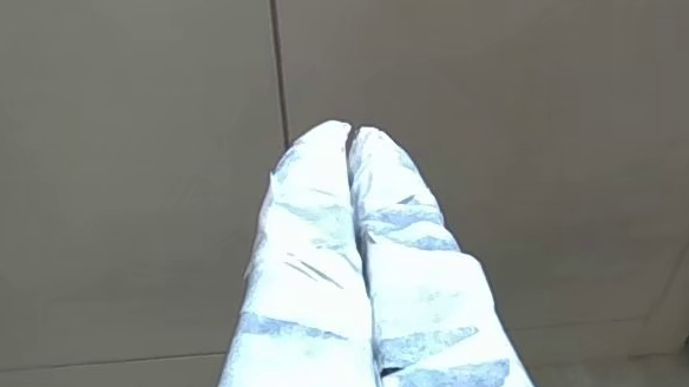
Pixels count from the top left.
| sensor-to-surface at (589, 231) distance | 85 centimeters |
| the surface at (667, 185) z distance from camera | 82 centimeters |
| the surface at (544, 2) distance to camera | 64 centimeters |
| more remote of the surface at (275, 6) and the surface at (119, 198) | the surface at (119, 198) |
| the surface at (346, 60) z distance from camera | 65 centimeters |
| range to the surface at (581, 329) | 100 centimeters |
